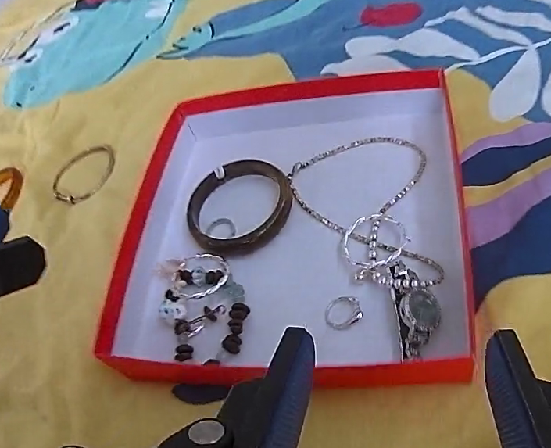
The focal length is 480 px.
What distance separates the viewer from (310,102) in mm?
344

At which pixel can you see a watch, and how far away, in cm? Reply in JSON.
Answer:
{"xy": [417, 310], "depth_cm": 23.9}

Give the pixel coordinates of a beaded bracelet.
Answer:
(208, 302)

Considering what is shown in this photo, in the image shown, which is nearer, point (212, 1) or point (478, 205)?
point (478, 205)

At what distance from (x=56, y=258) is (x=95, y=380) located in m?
0.128

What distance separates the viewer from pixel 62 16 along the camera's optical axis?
0.787 m

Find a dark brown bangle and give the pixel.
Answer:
[240,206]

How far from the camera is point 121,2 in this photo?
71.3 cm

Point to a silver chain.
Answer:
(365, 177)

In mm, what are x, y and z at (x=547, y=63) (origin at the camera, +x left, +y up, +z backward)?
(-213, 132, -328)

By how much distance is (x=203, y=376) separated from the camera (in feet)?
0.791

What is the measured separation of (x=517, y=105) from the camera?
1.014ft

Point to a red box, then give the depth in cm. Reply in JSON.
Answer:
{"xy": [145, 202], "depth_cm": 32.2}

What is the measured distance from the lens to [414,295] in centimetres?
24.4

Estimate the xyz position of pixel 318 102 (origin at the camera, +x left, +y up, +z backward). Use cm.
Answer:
(-2.9, 8.8, -34.2)

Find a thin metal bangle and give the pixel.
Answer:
(84, 173)

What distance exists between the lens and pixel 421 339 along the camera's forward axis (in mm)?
231

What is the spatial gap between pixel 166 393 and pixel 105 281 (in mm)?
105

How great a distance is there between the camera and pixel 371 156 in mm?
323

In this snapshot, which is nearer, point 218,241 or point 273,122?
point 218,241

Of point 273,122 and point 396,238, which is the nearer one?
point 396,238

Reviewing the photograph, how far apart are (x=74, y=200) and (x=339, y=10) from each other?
321mm

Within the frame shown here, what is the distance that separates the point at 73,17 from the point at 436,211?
758 mm
